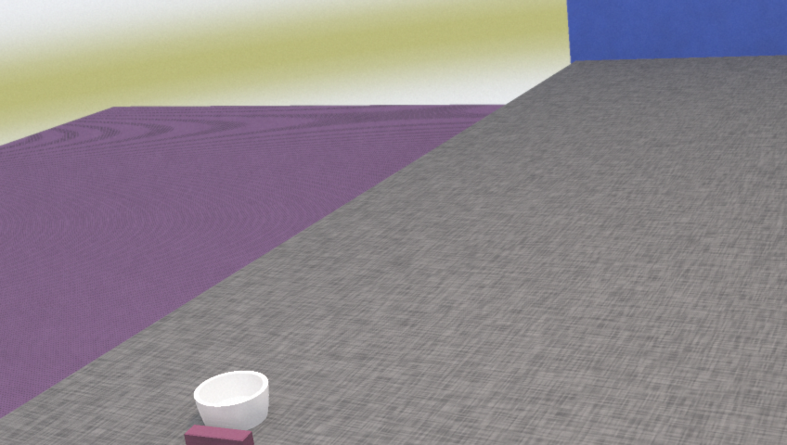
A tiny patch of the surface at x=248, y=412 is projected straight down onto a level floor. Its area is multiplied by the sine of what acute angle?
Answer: 9 deg
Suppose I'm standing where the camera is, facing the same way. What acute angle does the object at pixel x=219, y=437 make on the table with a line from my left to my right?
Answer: 22 deg
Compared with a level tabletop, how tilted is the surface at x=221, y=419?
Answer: 80 deg
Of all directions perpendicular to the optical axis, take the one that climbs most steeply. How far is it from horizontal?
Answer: 72 deg
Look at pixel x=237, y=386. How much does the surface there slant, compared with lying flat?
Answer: 81 deg
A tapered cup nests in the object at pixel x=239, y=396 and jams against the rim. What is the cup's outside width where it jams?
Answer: 5.4 centimetres
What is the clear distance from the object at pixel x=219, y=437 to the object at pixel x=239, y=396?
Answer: 0.8 centimetres
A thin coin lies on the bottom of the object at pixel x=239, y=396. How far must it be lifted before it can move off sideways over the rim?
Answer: 2.1 centimetres
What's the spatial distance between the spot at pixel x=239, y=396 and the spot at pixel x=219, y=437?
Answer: 7.8 centimetres
